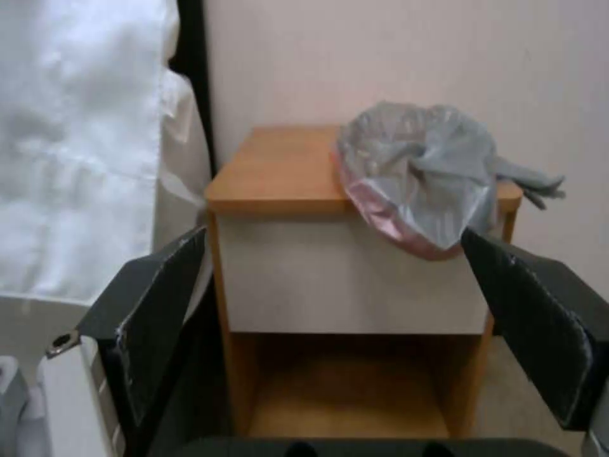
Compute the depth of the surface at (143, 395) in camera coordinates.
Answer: 8.1 cm
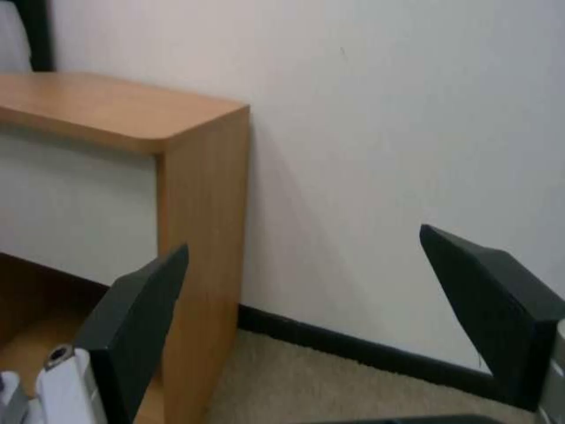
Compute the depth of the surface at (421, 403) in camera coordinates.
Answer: 66.2 cm
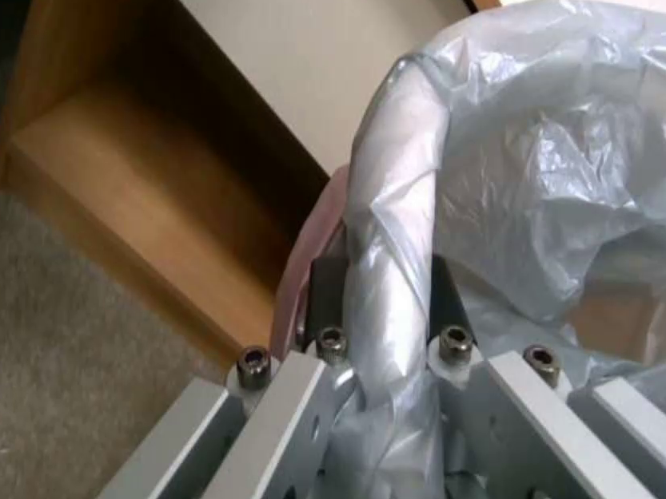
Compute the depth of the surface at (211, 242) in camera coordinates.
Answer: 49.7 cm
